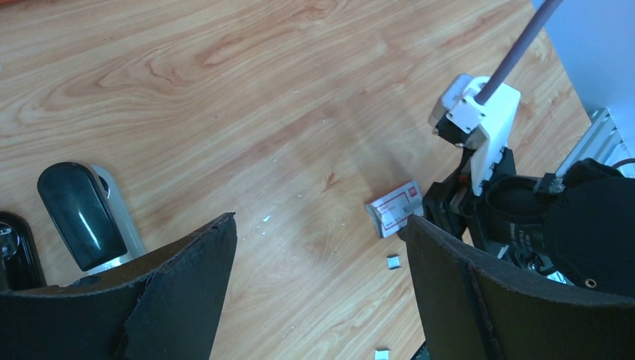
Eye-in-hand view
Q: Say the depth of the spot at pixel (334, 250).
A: 318 millimetres
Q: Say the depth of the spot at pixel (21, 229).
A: 212 millimetres
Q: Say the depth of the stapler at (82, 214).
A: 184 millimetres
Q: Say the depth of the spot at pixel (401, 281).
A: 348 millimetres
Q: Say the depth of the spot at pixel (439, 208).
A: 237 millimetres
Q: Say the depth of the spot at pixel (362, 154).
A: 347 millimetres
